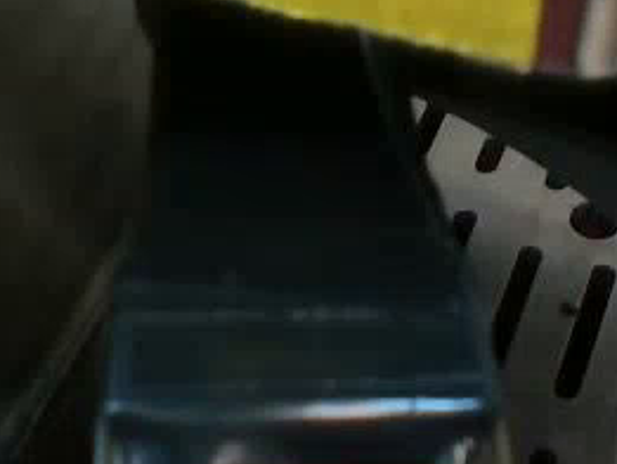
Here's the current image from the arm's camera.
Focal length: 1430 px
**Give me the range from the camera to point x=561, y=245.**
Roughly 30.4 centimeters from the viewpoint.

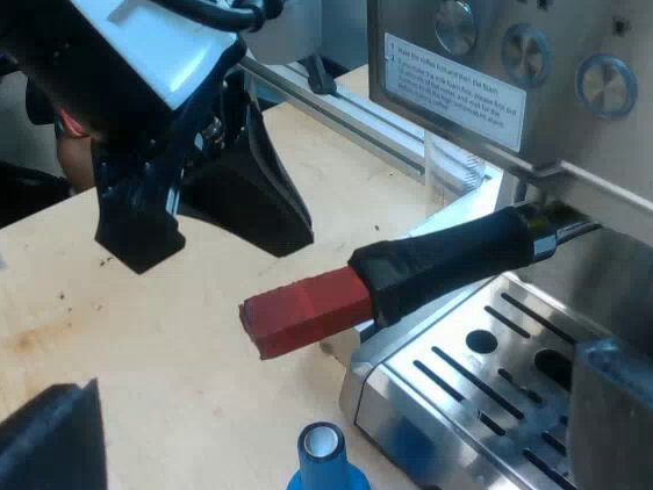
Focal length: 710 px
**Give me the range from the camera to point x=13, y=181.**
Roughly 164.8 centimeters from the viewpoint.

